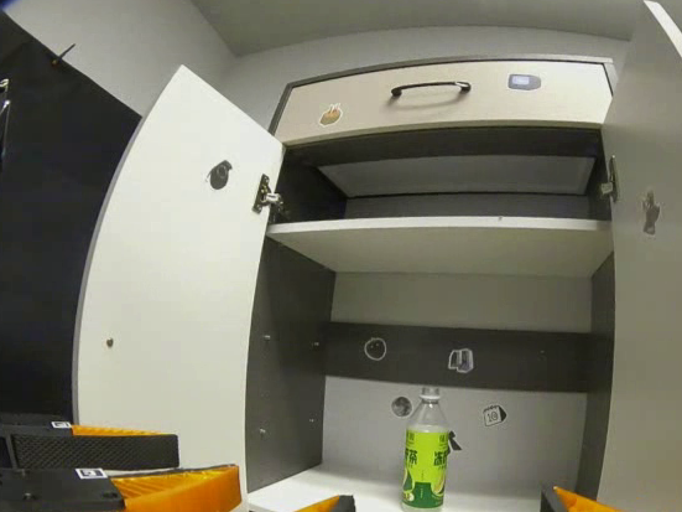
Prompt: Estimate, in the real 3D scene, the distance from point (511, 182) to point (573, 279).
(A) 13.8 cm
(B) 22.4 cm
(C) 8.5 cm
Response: (B)

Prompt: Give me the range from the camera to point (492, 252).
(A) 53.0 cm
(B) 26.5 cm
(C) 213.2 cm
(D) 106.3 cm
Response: (A)

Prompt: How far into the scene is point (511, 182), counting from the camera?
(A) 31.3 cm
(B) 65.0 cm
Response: (B)

